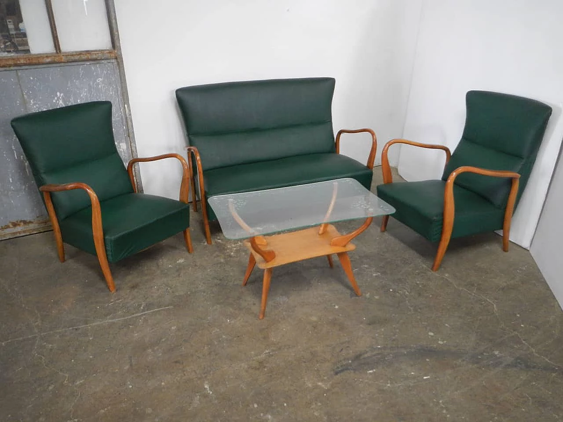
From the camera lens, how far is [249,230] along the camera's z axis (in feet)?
7.30

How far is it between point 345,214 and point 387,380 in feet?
2.77

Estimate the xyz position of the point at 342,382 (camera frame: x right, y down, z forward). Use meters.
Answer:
(0.27, 0.77, 1.99)

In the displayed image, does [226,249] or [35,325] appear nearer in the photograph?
[35,325]

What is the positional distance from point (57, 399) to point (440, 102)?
3.30 metres

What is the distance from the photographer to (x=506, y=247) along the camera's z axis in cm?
301

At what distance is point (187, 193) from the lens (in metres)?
2.97

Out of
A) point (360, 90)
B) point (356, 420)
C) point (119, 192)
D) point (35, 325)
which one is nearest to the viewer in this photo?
point (356, 420)

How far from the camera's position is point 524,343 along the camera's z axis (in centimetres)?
221

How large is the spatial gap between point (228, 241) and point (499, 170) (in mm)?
1867

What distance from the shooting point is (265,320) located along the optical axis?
2.38 m

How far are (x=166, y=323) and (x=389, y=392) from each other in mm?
1166

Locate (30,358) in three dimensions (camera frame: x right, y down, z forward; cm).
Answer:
(-120, 70, 213)

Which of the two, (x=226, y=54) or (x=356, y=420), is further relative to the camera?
(x=226, y=54)

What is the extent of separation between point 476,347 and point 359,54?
271 centimetres

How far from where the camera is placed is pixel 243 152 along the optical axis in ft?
11.1

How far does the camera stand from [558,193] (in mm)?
2721

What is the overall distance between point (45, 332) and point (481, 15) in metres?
3.39

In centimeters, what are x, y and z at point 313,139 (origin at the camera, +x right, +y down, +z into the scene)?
(26, -57, 359)

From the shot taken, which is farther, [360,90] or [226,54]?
[360,90]

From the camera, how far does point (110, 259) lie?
97.7 inches

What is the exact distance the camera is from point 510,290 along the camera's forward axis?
8.63 feet

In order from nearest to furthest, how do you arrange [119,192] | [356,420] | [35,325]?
[356,420]
[35,325]
[119,192]
